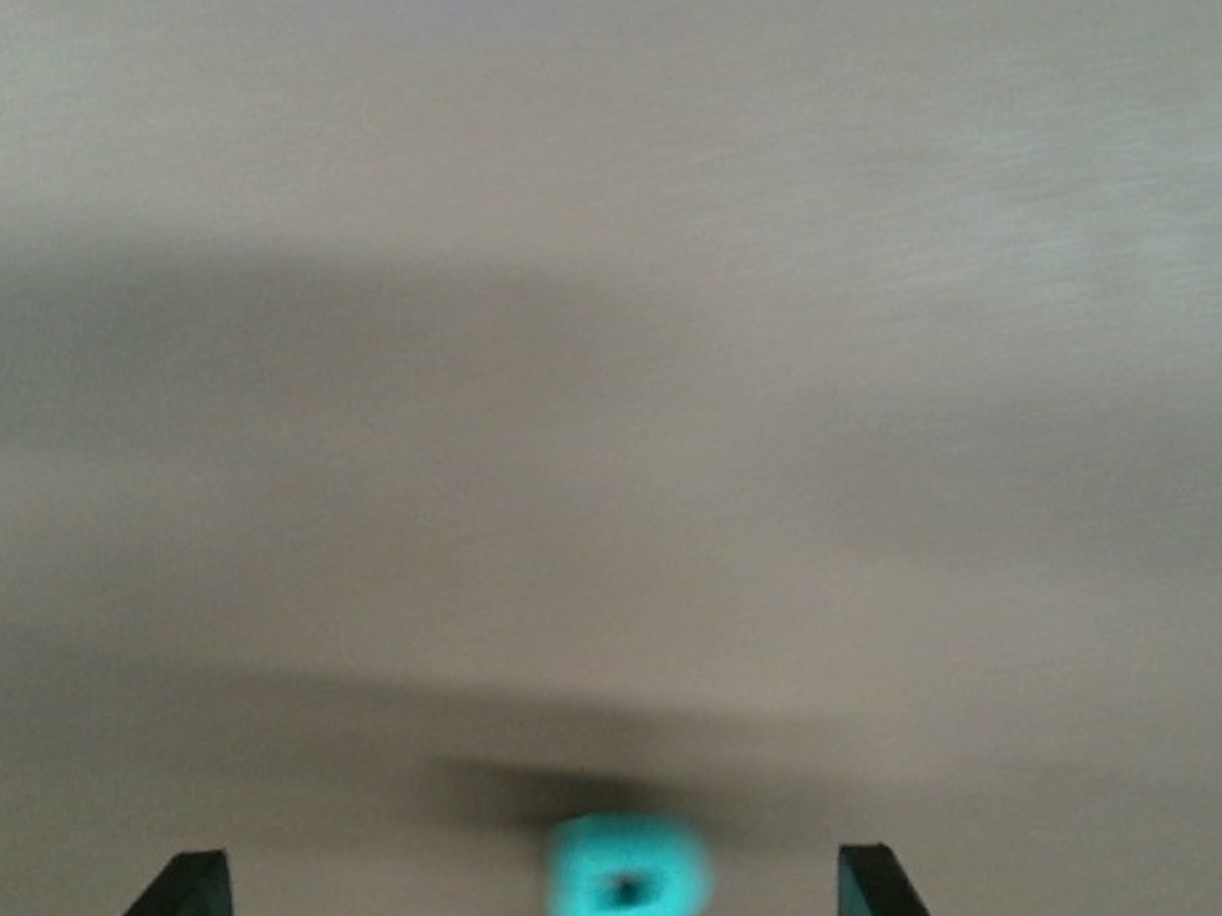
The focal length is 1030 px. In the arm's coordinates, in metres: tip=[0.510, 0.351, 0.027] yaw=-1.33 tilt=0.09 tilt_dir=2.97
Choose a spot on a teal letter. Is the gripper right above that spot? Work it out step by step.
Teal letter: at (632, 880)
Where the gripper would land: (552, 768)
Gap right in the picture ≈ 0.015 m
Gap up in the picture ≈ -0.021 m
Picture right, in the arm's axes = (cos(yaw), sin(yaw)) = (cos(-1.33), sin(-1.33)) = (0.238, -0.971)
Picture up, in the arm's axes = (-sin(yaw), cos(yaw)) = (0.971, 0.238)
Move = gap right · picture right + gap up · picture up = 0.015 · (0.238, -0.971) + (-0.021) · (0.971, 0.238) = (-0.017, -0.020) m
Goal = tip + move = (0.510, 0.351) + (-0.017, -0.020) = (0.493, 0.331) m
Distance to move = √((-0.017)² + (-0.020)²) = 0.026 m
Lined up (within 0.02 m)? 0.026 ≥ 0.02, so no
